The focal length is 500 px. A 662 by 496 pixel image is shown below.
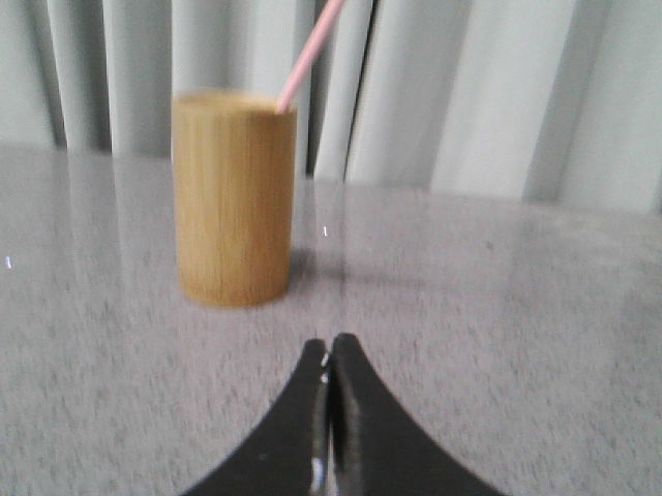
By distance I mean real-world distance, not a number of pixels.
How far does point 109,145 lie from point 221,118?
516mm

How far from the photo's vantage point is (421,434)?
75 mm

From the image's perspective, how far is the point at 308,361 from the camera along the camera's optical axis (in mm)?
100

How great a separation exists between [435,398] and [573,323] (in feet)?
0.492

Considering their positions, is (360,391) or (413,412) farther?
(413,412)

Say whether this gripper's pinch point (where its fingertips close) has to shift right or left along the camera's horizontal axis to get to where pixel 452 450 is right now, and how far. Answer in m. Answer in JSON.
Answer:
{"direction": "right", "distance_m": 0.055}

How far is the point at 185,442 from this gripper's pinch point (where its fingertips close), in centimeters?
14.8

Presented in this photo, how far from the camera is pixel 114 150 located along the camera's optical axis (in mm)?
710

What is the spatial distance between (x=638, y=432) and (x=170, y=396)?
241 millimetres

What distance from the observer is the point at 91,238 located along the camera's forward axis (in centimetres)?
44.2

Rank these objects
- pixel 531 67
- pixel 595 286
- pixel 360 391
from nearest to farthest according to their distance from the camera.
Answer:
pixel 360 391 < pixel 595 286 < pixel 531 67

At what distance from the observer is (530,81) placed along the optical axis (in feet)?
2.032

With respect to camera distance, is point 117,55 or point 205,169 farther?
point 117,55

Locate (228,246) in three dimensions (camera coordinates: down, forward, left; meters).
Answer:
(0.006, 0.327, 0.069)

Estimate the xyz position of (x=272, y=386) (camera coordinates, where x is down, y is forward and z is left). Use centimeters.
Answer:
(8.1, 27.4, 3.4)

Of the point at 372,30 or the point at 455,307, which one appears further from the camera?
the point at 372,30

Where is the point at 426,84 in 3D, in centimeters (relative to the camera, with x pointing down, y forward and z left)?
(-19.8, 65.8, -11.9)

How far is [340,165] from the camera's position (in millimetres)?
688

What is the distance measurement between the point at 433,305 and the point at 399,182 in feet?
1.165

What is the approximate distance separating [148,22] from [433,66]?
0.371m

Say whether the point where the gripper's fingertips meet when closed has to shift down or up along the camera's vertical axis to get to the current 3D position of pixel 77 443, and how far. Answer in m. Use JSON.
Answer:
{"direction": "down", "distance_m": 0.060}

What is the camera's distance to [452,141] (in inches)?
27.13

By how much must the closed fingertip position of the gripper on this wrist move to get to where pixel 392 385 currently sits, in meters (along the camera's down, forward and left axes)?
(0.051, 0.165, -0.031)

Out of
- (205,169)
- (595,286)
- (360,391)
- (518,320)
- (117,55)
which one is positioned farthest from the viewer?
(117,55)

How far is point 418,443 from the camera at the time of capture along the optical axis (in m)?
0.072

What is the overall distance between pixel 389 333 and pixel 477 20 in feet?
1.520

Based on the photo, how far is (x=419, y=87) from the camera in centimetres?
65.6
